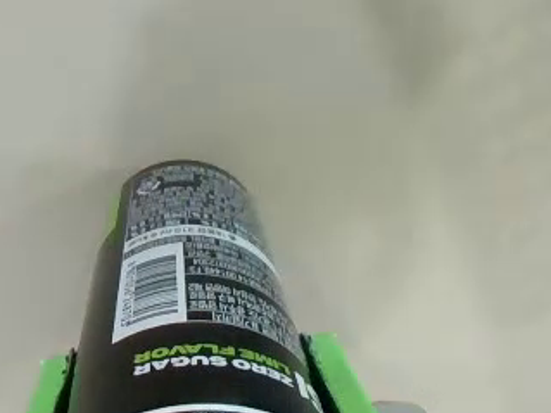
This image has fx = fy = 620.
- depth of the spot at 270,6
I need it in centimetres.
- It's 21.9 centimetres away.
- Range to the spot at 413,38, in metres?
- The depth is 0.232 metres.
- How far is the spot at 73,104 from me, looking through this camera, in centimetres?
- About 21.9 centimetres.
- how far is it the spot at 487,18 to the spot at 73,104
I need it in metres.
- Around 0.165 metres.
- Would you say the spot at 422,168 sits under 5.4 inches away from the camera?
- no
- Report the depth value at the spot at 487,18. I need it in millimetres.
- I'd estimate 233 millimetres.
